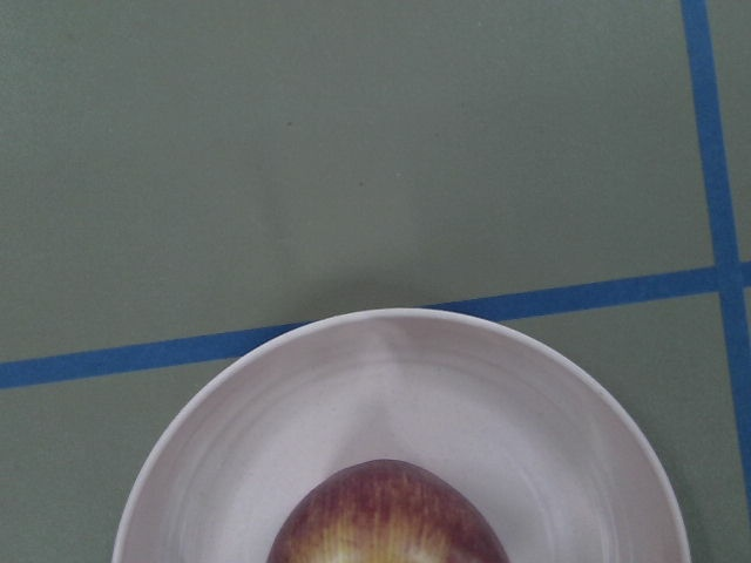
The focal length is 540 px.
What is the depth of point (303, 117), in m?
0.210
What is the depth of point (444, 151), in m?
0.211
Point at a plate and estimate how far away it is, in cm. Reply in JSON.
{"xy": [387, 375], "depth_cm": 20.4}
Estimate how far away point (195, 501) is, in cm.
20.1
